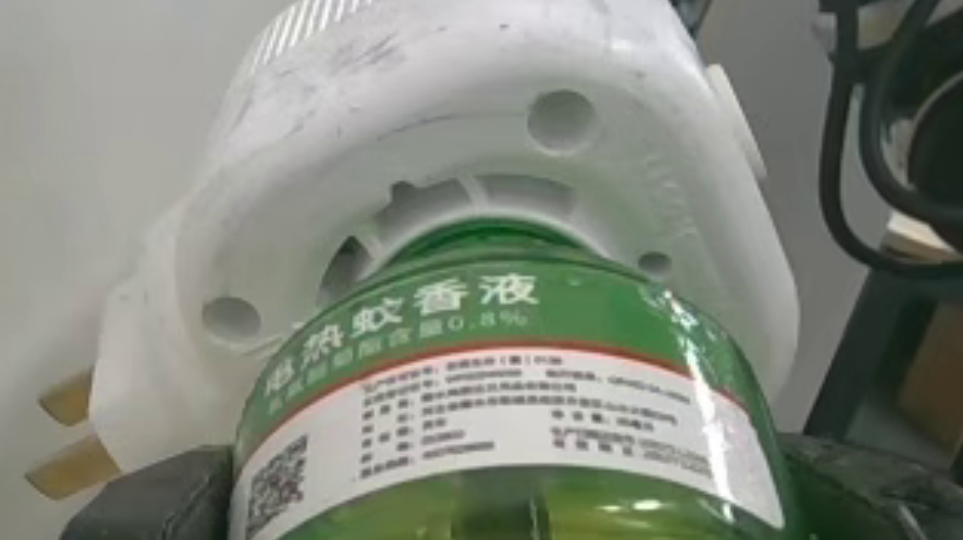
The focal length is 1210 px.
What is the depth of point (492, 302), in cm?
8.2
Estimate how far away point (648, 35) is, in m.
0.108
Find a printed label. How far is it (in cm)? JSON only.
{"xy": [473, 406], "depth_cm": 7.5}
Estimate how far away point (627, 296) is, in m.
0.084
